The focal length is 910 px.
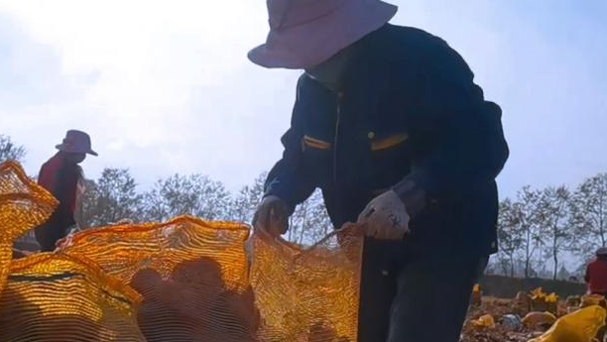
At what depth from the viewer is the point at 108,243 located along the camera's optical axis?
2152 millimetres

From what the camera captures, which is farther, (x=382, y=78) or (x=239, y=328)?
(x=382, y=78)

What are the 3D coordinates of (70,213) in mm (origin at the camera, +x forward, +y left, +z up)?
(8658, 2226, -408)

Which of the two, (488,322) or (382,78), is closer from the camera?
(382,78)

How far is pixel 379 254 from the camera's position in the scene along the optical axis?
121 inches

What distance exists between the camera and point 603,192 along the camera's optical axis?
65.4 metres

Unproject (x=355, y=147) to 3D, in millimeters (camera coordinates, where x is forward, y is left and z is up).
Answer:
(3107, -176, 80)

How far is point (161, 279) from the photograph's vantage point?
2.03 m

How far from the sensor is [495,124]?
2.99m

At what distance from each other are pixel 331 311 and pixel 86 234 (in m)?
0.74

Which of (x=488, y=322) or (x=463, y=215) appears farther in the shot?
(x=488, y=322)

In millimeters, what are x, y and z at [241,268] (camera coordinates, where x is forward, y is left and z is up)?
(2320, 159, -249)

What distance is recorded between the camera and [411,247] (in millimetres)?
2971

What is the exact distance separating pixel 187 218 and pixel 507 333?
9.40m

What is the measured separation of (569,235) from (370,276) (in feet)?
221

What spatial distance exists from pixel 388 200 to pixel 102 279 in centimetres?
108

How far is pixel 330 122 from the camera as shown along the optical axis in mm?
3276

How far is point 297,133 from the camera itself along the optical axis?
11.1ft

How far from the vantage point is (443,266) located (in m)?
2.92

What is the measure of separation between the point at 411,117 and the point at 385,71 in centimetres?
18

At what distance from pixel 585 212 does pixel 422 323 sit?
6655cm

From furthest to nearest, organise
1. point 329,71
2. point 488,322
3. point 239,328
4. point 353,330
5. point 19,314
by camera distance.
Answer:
point 488,322
point 329,71
point 353,330
point 239,328
point 19,314

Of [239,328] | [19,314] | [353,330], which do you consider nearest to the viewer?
[19,314]
